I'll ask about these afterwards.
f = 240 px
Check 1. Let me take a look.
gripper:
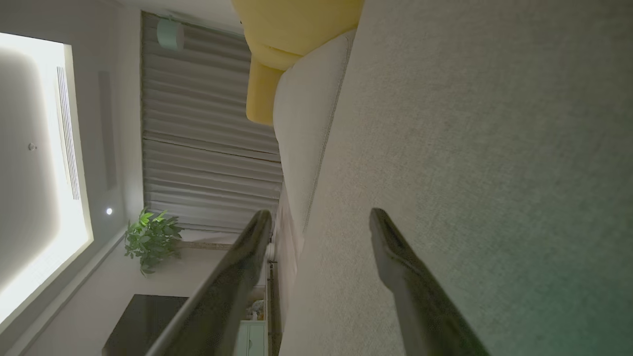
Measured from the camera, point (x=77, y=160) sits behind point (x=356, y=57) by 7ft.
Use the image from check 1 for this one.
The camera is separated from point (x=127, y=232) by 10ft.
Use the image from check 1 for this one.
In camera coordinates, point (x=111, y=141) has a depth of 10ft.
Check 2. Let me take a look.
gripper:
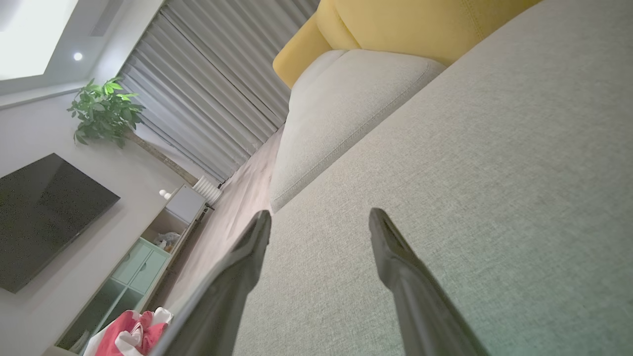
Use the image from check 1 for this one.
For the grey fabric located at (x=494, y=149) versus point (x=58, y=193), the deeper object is point (x=58, y=193).
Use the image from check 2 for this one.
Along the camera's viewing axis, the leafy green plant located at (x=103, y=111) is 8ft out.
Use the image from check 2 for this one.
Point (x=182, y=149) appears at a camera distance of 12ft.
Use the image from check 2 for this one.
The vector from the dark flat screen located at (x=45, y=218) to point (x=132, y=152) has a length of 5ft.
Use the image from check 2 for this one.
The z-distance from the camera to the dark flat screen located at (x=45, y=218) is 6ft.
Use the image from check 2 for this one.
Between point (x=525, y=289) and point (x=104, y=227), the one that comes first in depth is point (x=525, y=289).
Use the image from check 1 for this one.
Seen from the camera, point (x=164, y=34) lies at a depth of 8ft.
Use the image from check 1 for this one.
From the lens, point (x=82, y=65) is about 8ft away.
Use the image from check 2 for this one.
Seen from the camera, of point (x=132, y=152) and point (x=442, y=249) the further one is point (x=132, y=152).
